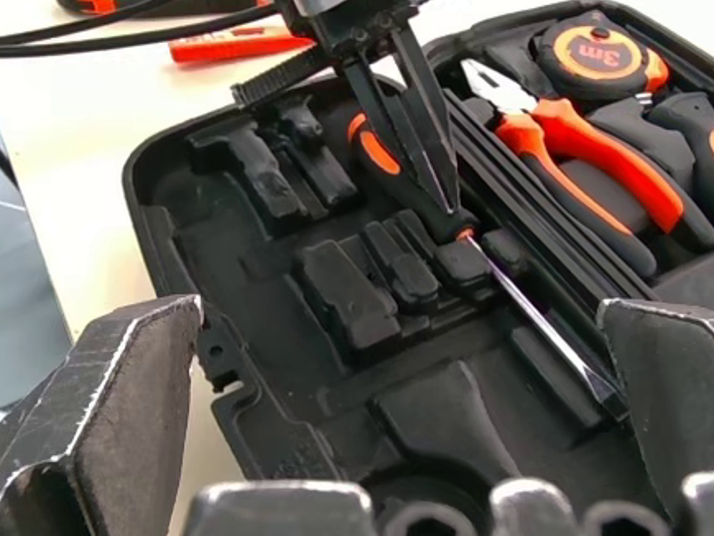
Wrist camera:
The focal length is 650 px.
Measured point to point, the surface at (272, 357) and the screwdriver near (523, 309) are 0.097 m apart.
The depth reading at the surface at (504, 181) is 0.278 m.
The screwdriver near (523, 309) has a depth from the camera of 0.246 m.
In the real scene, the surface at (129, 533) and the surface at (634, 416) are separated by 0.069 m, point to point.
